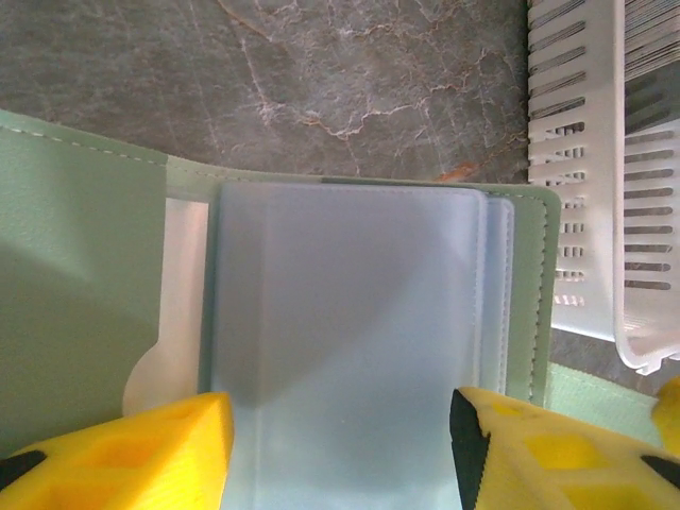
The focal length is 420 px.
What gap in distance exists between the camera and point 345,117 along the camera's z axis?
0.130 m

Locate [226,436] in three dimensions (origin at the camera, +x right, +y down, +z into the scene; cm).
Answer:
(-2.3, 3.9, 8.9)

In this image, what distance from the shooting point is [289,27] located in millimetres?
119

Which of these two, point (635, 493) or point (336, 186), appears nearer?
point (635, 493)

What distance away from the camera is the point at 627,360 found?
15.0cm

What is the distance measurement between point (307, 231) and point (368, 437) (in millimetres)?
51

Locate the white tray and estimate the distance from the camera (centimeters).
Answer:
(579,159), 16.0 centimeters

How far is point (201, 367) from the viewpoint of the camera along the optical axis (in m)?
0.099

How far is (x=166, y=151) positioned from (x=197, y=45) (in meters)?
0.029

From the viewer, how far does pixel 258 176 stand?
0.113m

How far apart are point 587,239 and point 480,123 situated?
0.060 meters

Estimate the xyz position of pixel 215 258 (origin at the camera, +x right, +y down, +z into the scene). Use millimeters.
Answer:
(-29, 1, 102)

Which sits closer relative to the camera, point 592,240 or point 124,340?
point 124,340

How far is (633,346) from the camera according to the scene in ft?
0.528

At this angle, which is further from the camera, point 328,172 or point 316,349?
point 328,172

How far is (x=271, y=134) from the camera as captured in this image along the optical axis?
0.380ft

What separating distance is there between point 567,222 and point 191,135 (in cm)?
14.4

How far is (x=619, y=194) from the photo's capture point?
5.72 inches
